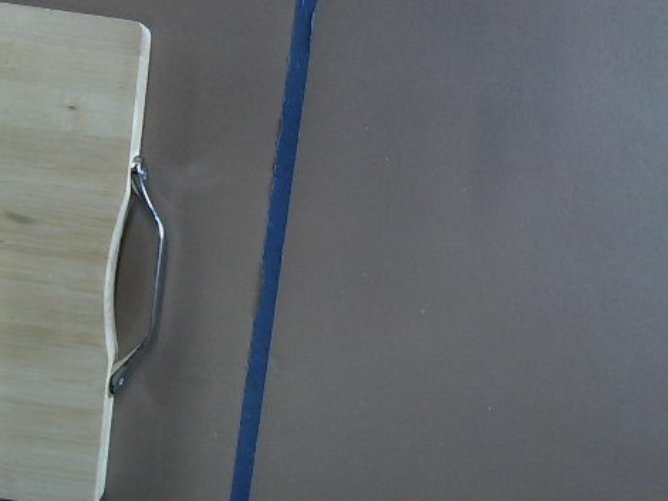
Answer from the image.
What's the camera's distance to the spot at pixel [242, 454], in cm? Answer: 34.9
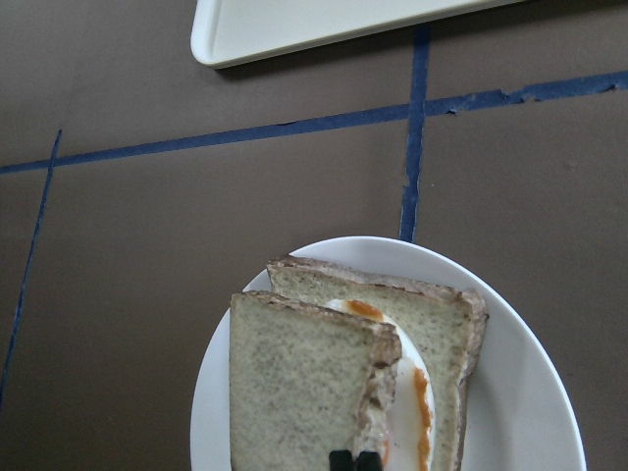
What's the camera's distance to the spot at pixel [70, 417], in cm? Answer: 37.2
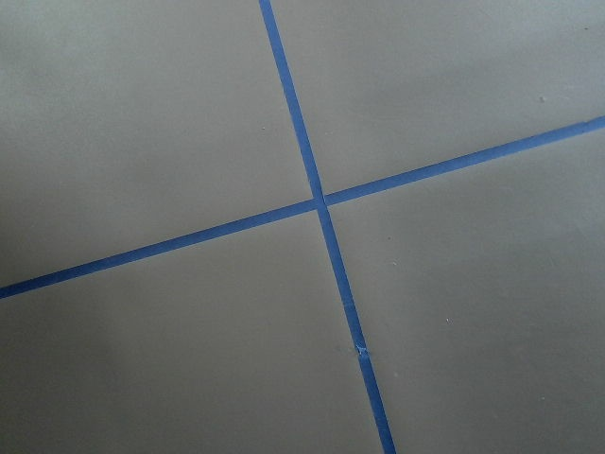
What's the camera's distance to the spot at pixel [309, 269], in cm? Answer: 37.8
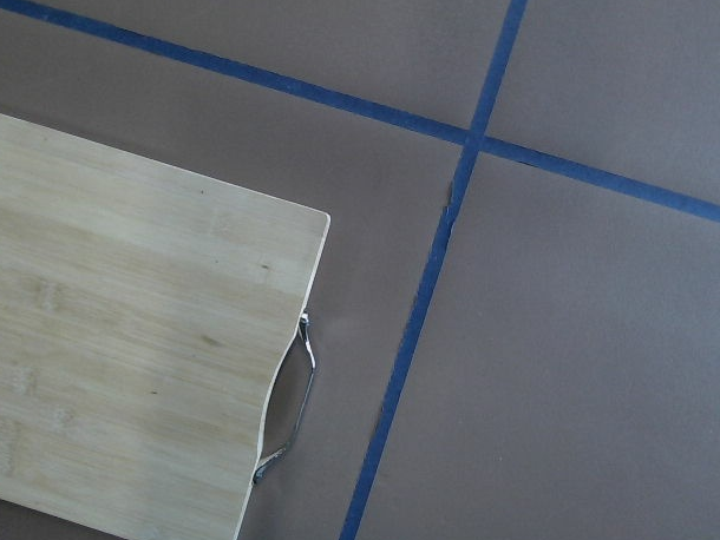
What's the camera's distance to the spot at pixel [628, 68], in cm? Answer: 35.0
